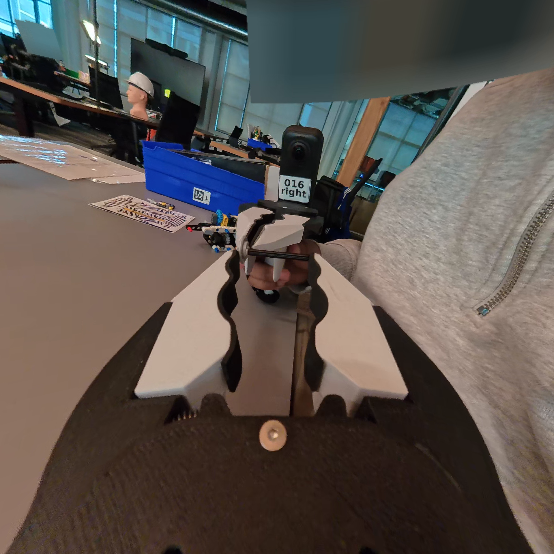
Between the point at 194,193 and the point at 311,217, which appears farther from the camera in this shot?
the point at 194,193

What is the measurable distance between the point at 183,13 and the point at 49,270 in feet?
24.081

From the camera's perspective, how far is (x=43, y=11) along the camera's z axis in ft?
15.367

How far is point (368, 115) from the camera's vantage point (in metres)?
2.411

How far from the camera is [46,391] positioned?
151 mm

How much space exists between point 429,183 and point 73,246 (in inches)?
16.06

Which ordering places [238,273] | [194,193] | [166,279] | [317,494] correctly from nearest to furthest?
[317,494]
[238,273]
[166,279]
[194,193]

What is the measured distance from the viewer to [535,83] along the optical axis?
0.169m

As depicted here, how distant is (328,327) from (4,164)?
655mm

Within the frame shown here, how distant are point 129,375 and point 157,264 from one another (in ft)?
0.904

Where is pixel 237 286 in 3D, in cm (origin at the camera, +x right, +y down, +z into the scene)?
(-5.5, 1.4, 32.7)

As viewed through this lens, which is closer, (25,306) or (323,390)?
(323,390)

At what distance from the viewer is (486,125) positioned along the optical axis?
0.638 feet

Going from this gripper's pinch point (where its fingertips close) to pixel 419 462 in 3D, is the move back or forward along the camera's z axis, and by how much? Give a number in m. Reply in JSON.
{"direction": "back", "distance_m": 0.106}

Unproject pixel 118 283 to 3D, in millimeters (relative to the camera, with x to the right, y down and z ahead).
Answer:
(-175, 7, 257)

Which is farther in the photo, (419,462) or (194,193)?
(194,193)

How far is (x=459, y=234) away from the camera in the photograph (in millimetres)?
183

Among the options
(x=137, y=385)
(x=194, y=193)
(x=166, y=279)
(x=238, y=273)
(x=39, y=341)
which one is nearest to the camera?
(x=137, y=385)

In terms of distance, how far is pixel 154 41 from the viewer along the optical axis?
4.819m

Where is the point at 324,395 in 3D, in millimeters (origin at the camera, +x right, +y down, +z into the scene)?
(16, 39, 76)

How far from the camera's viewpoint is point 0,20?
449.0 cm

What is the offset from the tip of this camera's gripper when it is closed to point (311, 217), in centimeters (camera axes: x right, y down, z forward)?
(3.7, -4.9, 9.5)

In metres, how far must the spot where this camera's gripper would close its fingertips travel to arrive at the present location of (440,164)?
0.194

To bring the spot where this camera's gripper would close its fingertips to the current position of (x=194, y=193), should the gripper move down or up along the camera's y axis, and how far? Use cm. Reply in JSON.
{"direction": "up", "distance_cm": 18.2}

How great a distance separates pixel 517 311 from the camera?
0.126 meters

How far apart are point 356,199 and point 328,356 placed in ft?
16.622

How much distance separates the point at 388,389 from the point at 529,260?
0.139 m
